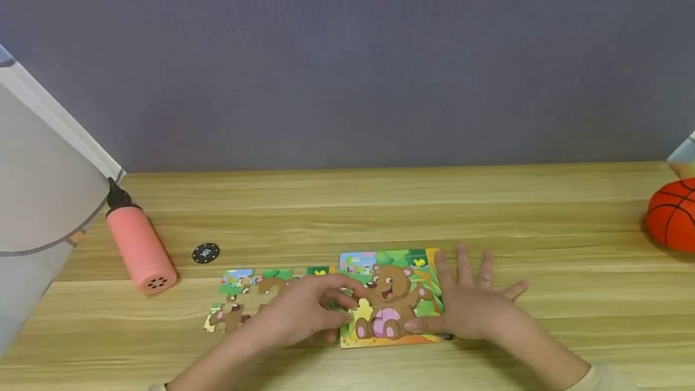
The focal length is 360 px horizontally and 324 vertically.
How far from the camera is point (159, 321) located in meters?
0.477

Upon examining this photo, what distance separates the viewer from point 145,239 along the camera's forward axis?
0.531 m

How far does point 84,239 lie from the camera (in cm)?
59.1

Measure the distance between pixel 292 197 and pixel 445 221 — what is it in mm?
258

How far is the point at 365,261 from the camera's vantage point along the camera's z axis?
514mm

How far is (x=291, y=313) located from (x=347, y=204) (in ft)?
0.844

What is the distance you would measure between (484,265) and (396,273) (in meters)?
0.123

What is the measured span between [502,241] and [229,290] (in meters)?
0.401

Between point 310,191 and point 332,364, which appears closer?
point 332,364

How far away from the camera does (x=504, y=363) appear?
15.73 inches

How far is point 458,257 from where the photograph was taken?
495mm

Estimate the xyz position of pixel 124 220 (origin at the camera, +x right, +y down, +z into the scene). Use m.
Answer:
(-0.321, 0.042, 0.549)

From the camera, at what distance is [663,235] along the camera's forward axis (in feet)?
1.523

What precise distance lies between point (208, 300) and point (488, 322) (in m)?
0.359

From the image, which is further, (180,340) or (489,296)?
(180,340)

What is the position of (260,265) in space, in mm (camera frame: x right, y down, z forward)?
(-125, 113, 527)

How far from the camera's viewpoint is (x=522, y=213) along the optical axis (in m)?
0.552

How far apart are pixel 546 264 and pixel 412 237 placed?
197 millimetres

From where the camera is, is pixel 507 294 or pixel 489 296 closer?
pixel 489 296

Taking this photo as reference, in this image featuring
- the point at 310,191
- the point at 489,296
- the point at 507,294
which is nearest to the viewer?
the point at 489,296

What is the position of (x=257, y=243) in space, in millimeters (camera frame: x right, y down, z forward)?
(-136, 81, 555)

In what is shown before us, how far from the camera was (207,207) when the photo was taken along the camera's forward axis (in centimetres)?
61.1

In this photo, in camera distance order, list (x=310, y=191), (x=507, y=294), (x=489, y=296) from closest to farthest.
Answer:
1. (x=489, y=296)
2. (x=507, y=294)
3. (x=310, y=191)
